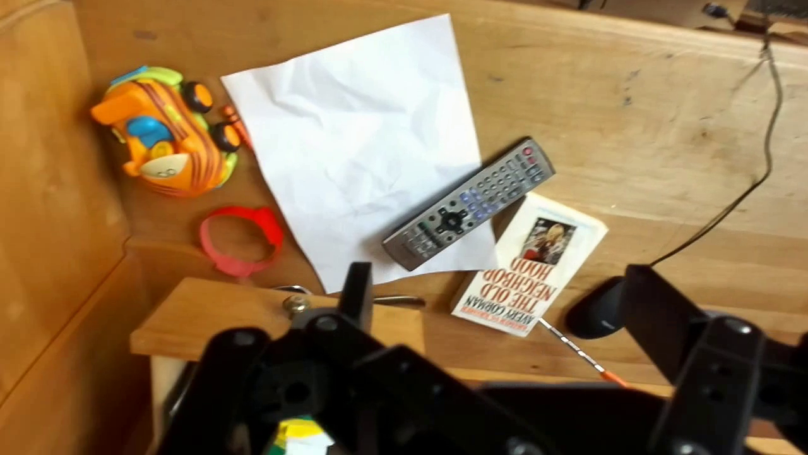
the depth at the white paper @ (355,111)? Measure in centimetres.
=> About 43.6 centimetres.
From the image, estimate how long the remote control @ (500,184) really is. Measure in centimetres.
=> It's 19.2 centimetres long.
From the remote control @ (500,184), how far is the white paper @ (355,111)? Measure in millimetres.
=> It's about 162 millimetres.
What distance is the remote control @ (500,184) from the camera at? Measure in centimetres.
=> The camera is 47.0 centimetres from the remote control @ (500,184).
